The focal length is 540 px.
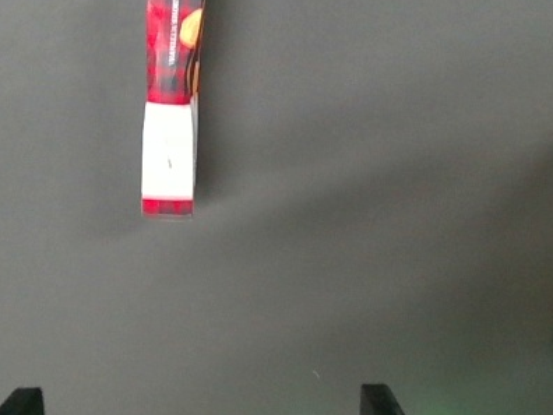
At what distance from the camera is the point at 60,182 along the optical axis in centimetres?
50.8

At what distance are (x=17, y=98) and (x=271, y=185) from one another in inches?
9.89

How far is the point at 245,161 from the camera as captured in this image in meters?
0.529

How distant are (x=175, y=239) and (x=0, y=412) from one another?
1.377 ft

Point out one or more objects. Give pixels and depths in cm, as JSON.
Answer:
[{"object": "box", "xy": [169, 67], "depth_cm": 39.8}]

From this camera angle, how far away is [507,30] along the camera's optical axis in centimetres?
52.7

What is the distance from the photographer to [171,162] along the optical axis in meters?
0.426

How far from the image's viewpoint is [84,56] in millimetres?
476

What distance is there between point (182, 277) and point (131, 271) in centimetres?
5.2

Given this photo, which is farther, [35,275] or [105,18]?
[35,275]

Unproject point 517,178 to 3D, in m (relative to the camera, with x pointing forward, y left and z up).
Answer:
(0.580, -0.249, 0.030)

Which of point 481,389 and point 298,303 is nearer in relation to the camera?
point 298,303

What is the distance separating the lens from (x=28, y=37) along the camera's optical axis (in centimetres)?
46.3

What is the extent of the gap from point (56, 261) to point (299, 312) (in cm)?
26.1

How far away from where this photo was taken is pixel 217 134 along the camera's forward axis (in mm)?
517

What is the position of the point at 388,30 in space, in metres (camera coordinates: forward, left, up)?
(0.510, -0.103, 0.164)

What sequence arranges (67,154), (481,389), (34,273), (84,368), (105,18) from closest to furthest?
(105,18), (67,154), (34,273), (84,368), (481,389)

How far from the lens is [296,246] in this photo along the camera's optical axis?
1.862 ft
